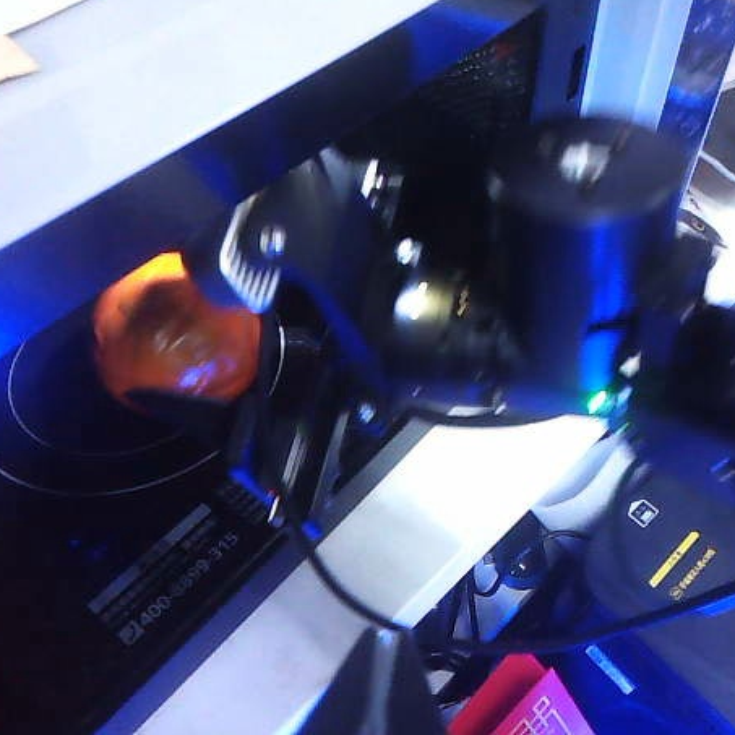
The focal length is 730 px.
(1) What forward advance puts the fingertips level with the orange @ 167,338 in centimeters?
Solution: 17.7
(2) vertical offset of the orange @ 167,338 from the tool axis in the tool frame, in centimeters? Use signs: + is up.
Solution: -5.1
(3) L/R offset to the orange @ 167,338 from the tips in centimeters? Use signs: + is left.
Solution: +10.1
